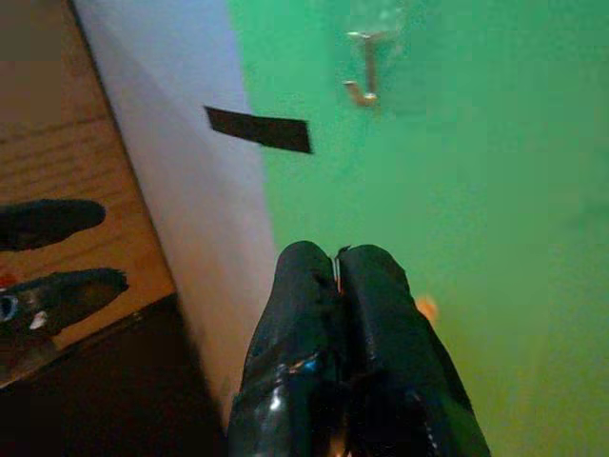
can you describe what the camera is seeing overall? a pair of dark gripper fingers points toward a bright green surface with a small metal hook and a strip of black tape on it. a pale band runs beside the green, and on the left there's a brown area with another pair of dark fingers in front of it. the picture is tilted and a bit blurry.
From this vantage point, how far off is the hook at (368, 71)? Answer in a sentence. The camera sees the hook at (368, 71) at a depth of 0.158 metres.
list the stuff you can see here a metal hook, a black strip, a green surface, a pale band, a brown panel and two pairs of dark gripper fingers.
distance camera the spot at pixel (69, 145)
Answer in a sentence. The camera sees the spot at pixel (69, 145) at a depth of 0.477 metres.
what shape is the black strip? a thin, slightly bent rectangle
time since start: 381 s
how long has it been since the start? 381 s
